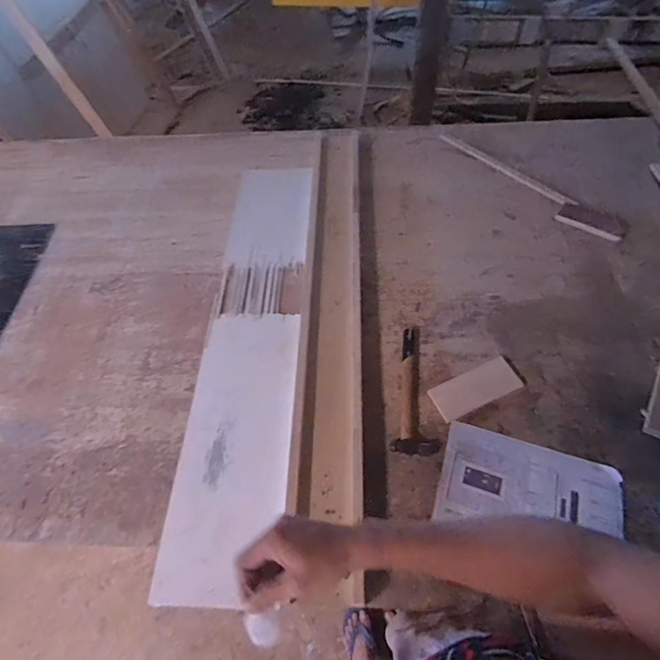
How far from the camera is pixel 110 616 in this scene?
1.375m

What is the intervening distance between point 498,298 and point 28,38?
8.543 feet

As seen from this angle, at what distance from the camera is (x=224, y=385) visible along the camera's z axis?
0.859 meters

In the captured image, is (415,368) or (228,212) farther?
(228,212)

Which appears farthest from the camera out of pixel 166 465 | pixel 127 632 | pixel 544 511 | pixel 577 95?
pixel 577 95

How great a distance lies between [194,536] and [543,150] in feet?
4.426

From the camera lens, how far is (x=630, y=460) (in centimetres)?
71.8

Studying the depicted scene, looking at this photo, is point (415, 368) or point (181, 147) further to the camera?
point (181, 147)

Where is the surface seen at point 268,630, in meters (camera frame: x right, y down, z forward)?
(-0.068, 0.333, 0.443)

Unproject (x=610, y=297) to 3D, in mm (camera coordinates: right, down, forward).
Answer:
(646, -75, 919)

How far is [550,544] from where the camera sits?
15.02 inches

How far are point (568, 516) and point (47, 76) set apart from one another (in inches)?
117.35

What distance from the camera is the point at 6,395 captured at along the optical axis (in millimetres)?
885

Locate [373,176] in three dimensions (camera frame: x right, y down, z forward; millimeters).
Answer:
(132, -469, 1218)

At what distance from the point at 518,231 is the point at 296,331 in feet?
2.121

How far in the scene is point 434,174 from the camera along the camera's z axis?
117.4cm

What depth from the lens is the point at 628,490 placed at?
2.295ft

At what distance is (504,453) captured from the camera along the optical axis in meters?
0.738

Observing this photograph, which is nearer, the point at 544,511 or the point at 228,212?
the point at 544,511

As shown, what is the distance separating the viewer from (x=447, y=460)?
74.3 cm

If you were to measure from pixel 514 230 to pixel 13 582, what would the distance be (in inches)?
79.79

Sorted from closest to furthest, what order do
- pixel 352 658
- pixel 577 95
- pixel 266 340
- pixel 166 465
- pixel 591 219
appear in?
pixel 166 465 < pixel 266 340 < pixel 591 219 < pixel 352 658 < pixel 577 95

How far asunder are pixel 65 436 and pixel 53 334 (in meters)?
0.280
